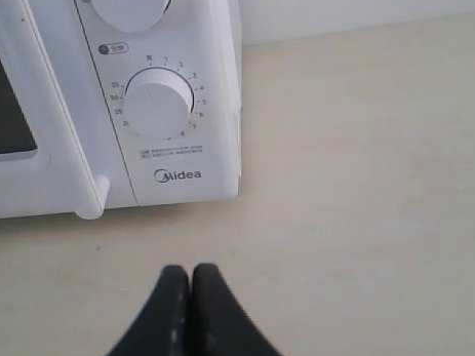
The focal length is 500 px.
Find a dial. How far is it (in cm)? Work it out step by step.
Pixel: (158, 105)
Edges: (151, 140), (164, 69)
Size in the image = sqrt((164 - 151)^2 + (140 - 69)^2) = 72 px
Real size ≈ 5.0 cm
Depth = focal length * real size / size in the image = 500 * 5.0 / 72 = 34.7 cm
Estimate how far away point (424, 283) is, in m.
0.315
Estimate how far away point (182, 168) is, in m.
0.371
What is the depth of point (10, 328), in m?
0.347
